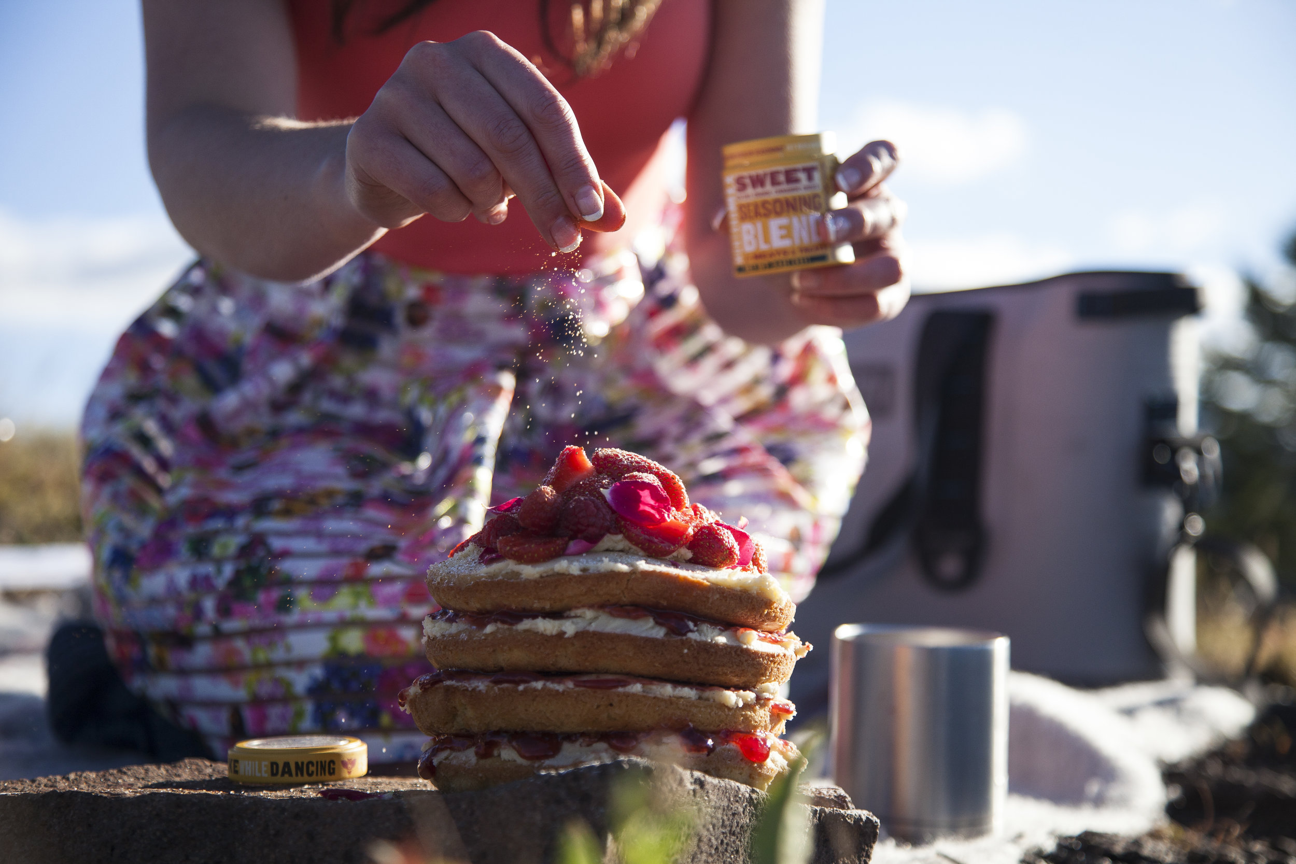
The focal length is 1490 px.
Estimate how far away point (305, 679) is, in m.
0.742
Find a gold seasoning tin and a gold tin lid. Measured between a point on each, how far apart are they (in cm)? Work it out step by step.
Gold seasoning tin: pixel (782, 203), depth ≈ 64.7 cm
Gold tin lid: pixel (298, 759), depth ≈ 54.7 cm
Difference across the image ≈ 28.9 cm
Depth difference = 64.7 − 54.7 = 10.0 cm
Distance = √(difference across the image² + depth difference²) = √(28.9² + 10.0²) = 30.6 cm
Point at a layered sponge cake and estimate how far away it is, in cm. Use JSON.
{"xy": [603, 634], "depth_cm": 51.4}
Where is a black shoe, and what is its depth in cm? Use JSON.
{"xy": [105, 701], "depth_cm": 82.4}
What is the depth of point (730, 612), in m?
0.523
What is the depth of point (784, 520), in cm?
83.3
